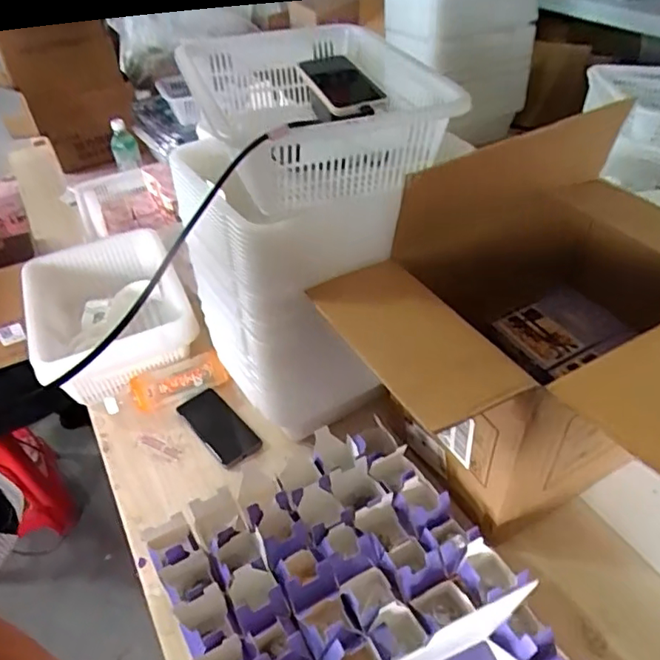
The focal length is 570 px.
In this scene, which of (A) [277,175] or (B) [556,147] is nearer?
(A) [277,175]

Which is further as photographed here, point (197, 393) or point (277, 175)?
point (197, 393)

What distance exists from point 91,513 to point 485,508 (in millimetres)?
1415

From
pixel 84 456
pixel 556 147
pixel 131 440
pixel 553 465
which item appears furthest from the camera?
pixel 84 456

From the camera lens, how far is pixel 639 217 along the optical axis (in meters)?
0.77

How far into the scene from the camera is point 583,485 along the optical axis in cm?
80.3

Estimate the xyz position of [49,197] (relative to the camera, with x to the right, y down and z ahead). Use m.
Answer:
(-0.795, -0.375, 1.604)

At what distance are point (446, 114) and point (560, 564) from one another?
59.7 cm

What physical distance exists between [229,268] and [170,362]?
1.208ft

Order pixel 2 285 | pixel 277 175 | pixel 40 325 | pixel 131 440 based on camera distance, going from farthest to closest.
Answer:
1. pixel 2 285
2. pixel 40 325
3. pixel 131 440
4. pixel 277 175

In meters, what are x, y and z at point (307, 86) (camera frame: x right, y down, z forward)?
(-0.030, -0.329, 0.762)

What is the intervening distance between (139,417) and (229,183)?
0.52 meters

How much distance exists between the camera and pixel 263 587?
705 mm

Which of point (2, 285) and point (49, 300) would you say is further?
point (2, 285)

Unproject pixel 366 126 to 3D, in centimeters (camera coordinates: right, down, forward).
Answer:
(3.5, -19.7, 54.5)

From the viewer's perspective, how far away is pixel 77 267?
3.794 ft

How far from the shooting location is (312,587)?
2.240 ft

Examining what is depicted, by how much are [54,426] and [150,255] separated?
1.05 meters

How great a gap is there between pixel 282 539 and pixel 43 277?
72.5 cm

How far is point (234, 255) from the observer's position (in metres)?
0.65

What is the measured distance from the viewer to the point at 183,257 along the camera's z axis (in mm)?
1121

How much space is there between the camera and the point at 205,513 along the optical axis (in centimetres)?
75.7

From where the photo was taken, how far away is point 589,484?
810 millimetres
